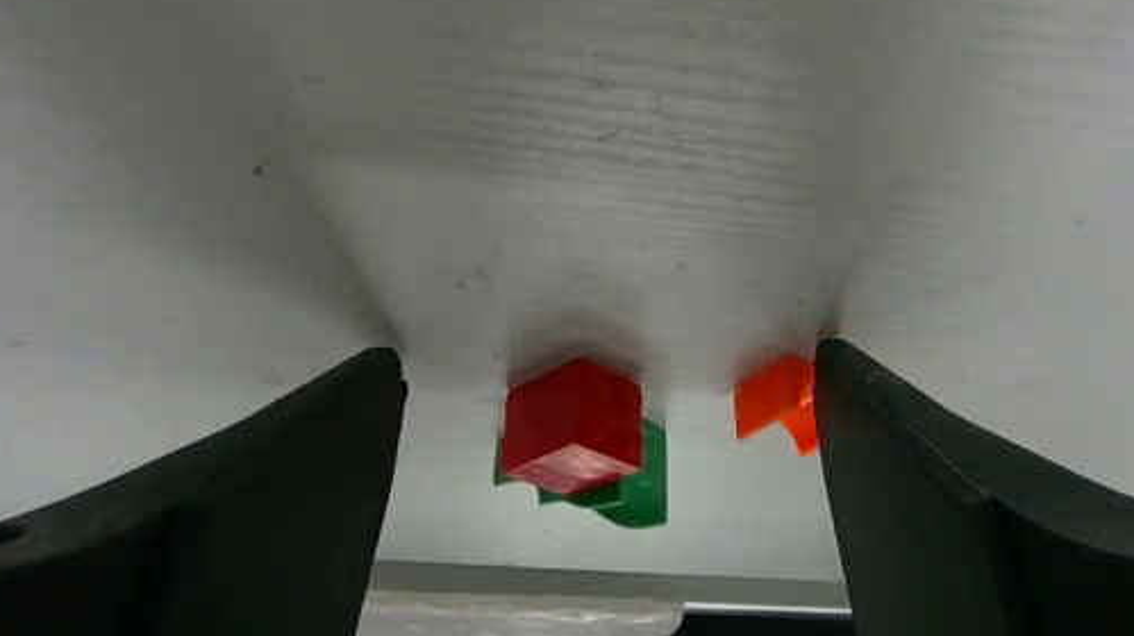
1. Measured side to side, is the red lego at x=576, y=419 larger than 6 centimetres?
no
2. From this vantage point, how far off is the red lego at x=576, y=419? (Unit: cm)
15.3 centimetres
